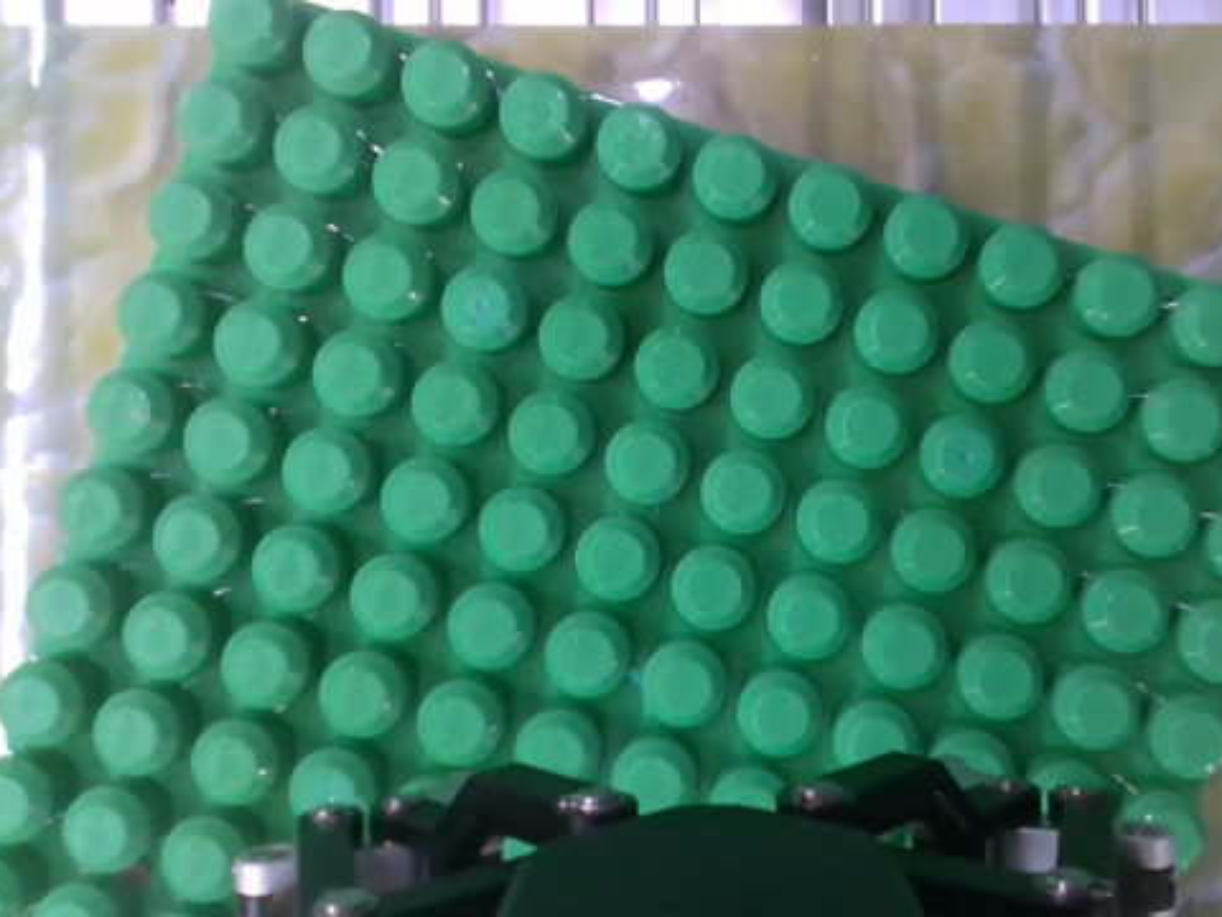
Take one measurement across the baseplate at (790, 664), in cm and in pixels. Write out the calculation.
True span ≈ 36.8 cm
Edges: (95, 447), (1201, 792)
Span in the image = √((1201 - 95)² + (792 - 447)²) = 1159 px
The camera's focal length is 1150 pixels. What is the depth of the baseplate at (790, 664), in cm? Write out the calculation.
Depth = focal length · true span / span in the image = 1150 · 36.8 / 1159 = 36.5 cm
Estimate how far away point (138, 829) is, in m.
0.357
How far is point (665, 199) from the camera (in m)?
0.371
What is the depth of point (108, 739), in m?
0.358
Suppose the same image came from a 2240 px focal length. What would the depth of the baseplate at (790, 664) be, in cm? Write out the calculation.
Depth = focal length · true span / span in the image = 2240 · 36.8 / 1159 = 71.1 cm
